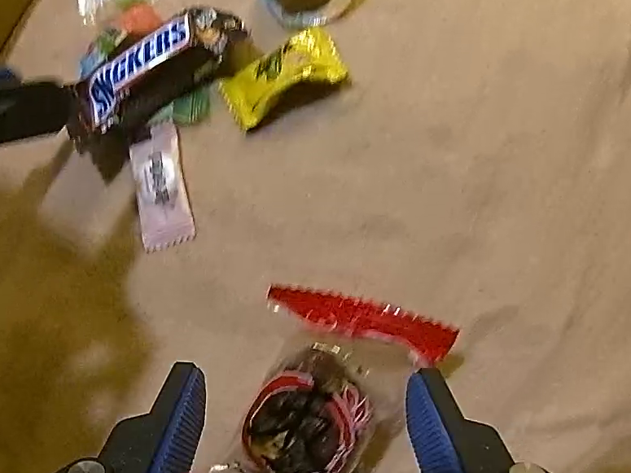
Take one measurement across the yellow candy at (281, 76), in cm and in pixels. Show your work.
Physical size: about 4.5 cm
Edges: (228, 105), (335, 48)
Size in pixels = sqrt((335 - 228)^2 + (105 - 48)^2) = 121 px
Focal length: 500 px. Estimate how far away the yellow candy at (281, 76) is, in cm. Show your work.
Distance from the camera = focal length * physical size / size in pixels = 500 * 4.5 / 121 = 18.6 cm
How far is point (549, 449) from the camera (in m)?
0.136
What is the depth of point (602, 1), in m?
0.159
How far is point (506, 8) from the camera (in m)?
0.168
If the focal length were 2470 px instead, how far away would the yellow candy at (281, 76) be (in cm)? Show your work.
Distance from the camera = focal length * physical size / size in pixels = 2470 * 4.5 / 121 = 91.9 cm
